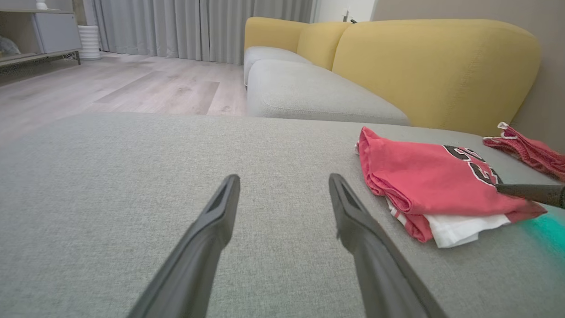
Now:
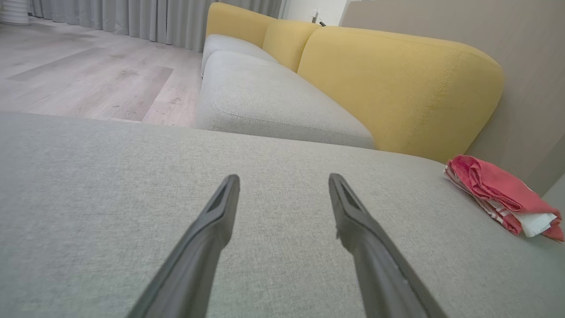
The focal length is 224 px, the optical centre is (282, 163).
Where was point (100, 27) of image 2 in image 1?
[155, 54]
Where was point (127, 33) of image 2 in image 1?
[177, 56]
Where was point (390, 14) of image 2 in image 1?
[421, 1]
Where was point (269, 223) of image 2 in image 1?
[319, 161]
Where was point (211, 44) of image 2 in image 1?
[251, 56]
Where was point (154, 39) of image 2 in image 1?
[200, 59]
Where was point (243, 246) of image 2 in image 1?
[303, 170]
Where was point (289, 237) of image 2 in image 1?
[333, 168]
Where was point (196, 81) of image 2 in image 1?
[239, 90]
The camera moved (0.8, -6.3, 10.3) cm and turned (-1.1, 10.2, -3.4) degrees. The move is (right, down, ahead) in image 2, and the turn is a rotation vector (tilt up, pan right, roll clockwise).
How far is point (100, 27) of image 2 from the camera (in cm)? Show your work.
Match in image 1: (155, 54)
Lens distortion: too large to triangulate
Estimated depth ~ 272.9 cm
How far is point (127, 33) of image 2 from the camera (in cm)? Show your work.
Match in image 1: (177, 56)
Lens distortion: too large to triangulate
Estimated depth ~ 283.8 cm
